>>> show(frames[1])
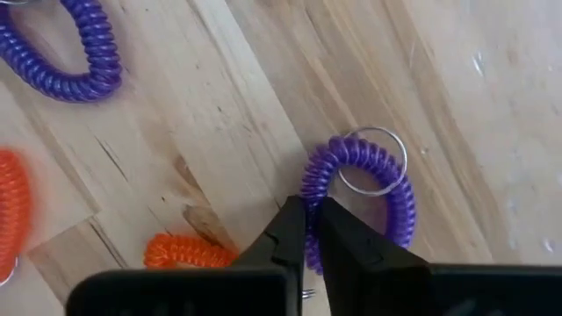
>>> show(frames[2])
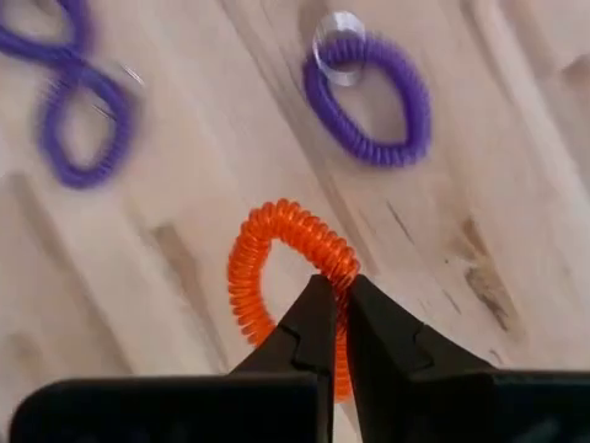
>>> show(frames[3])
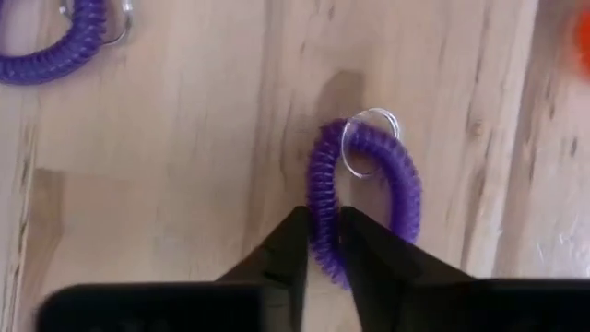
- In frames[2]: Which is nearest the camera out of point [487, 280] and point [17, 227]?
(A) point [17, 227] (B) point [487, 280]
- (B) point [487, 280]
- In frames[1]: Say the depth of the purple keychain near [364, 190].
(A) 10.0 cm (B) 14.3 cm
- (A) 10.0 cm
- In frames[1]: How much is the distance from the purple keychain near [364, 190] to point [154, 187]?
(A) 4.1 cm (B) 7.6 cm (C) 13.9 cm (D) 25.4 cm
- (B) 7.6 cm
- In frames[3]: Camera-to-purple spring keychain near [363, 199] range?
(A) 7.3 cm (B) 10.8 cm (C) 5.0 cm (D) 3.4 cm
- (B) 10.8 cm
